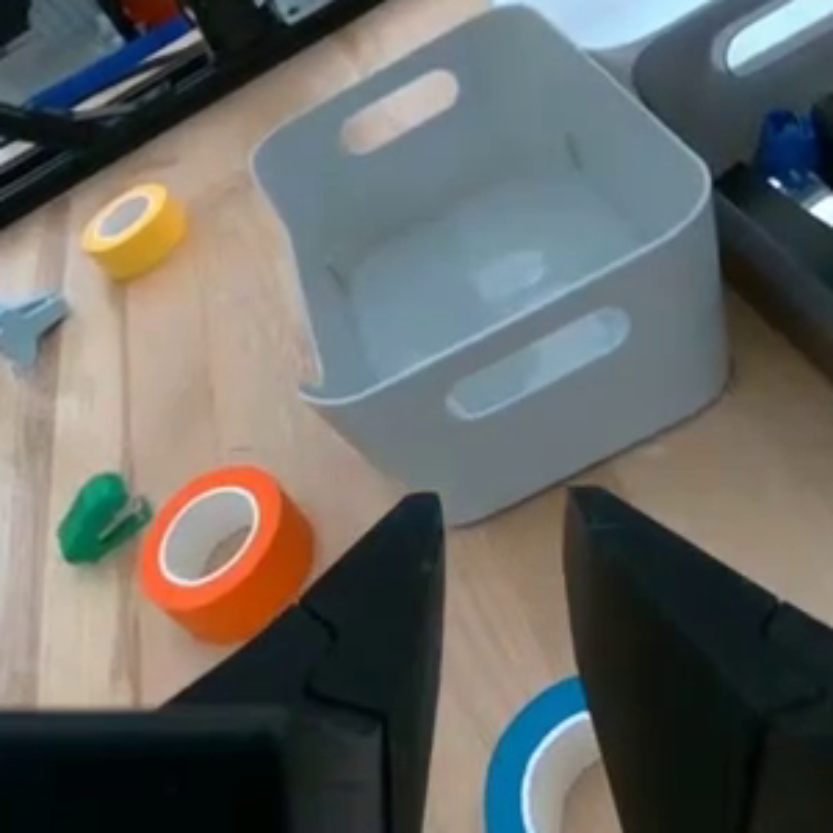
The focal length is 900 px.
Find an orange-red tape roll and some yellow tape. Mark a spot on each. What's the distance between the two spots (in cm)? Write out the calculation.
Orange-red tape roll: at (222, 601), depth ≈ 31.1 cm
Yellow tape: at (136, 231), depth ≈ 52.9 cm
Offset across the image ≈ 18.9 cm
Depth offset = 52.9 - 31.1 = 21.8 cm
Distance = √(offset across the image² + depth offset²) = √(18.9² + 21.8²) = 28.9 cm
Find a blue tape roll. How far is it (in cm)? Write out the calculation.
Position in the image: (549, 748)
Edges: (492, 754), (570, 782)
Apparent size = √((570 - 492)² + (782 - 754)²) = 83 px
Actual size ≈ 2.1 cm
Distance = focal length · actual size / apparent size = 900 · 2.1 / 83 = 22.8 cm
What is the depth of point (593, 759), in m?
0.233
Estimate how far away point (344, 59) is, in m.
0.632
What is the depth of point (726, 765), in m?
0.063
